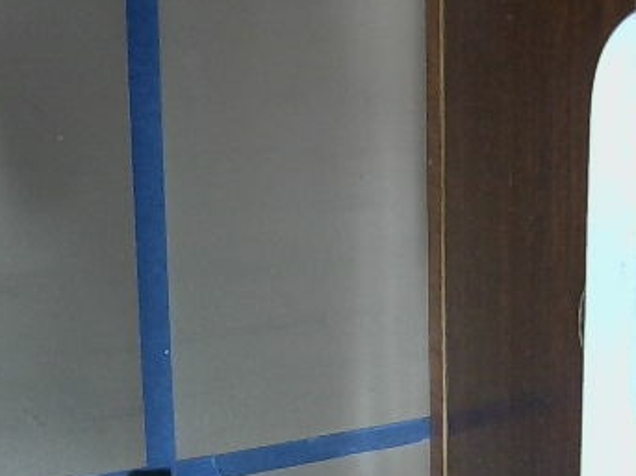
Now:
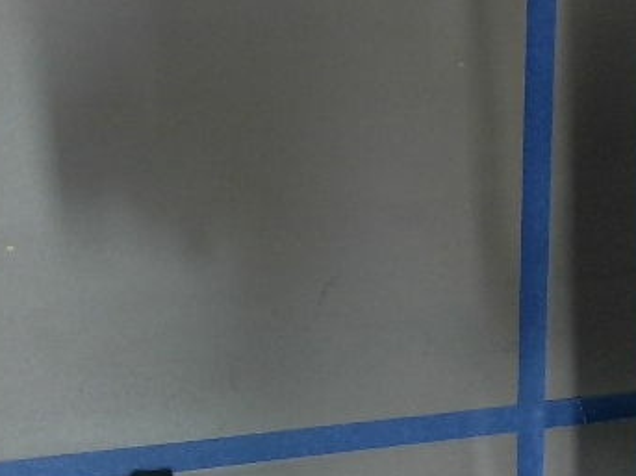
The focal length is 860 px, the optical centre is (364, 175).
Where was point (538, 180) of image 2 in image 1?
[153, 245]
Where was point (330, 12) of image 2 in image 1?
out of view
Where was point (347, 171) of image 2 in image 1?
out of view
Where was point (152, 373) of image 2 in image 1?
out of view
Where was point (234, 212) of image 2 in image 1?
out of view
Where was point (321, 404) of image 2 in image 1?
out of view
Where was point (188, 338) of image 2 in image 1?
out of view
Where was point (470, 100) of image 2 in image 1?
[72, 170]
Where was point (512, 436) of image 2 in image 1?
out of view
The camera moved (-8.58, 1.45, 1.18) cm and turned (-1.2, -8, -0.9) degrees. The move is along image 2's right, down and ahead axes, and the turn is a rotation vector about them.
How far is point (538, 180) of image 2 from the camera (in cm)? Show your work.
Same point in image 1: (153, 245)
Lens distortion: small
With the camera's turn undone = (153, 245) rotated by (1.2, 8, 0.9) degrees = (276, 223)
Shift in x = 276 - 538 = -262 px
Pixels from centre = 276 - 364 = -88 px
Depth = (focal length * move right - pixels from centre * move ahead) / shift = (860 * (-8.58) - (-88) * 1.18) / (-262) = (-7378.8 - (-103.84)) / (-262) = -7274.96 / (-262) = 27.8 cm
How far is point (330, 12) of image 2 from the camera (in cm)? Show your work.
Same point in image 1: out of view, so can't triangulate
Depth ~ 25.3 cm
